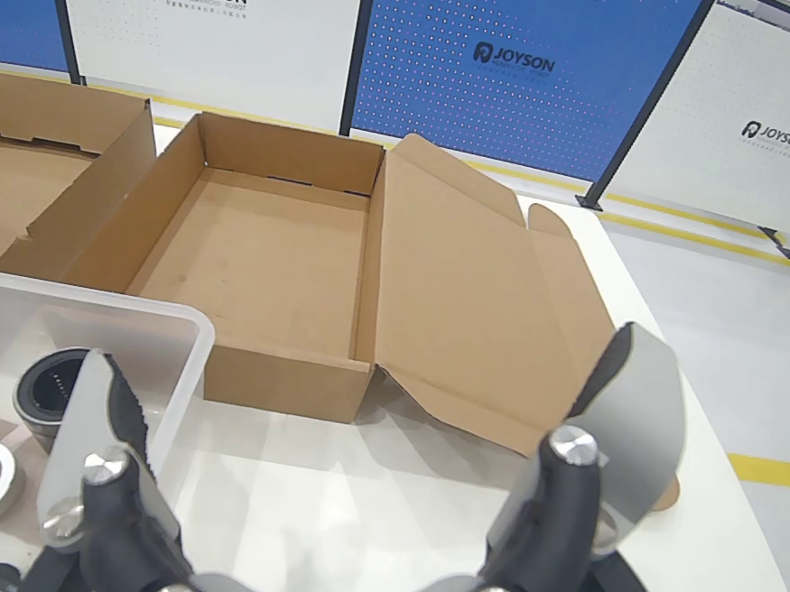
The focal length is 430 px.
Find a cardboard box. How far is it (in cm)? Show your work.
Position in the image: (330, 260)
Opposite edges: (38, 220), (609, 318)
Span in the image = √((609 − 38)² + (318 − 220)²) = 579 px
Actual span ≈ 52.9 cm
Distance = focal length × actual span / span in the image = 430 × 52.9 / 579 = 39.3 cm
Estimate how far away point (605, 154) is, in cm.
226.2
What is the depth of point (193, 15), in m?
2.025
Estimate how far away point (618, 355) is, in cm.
8.9
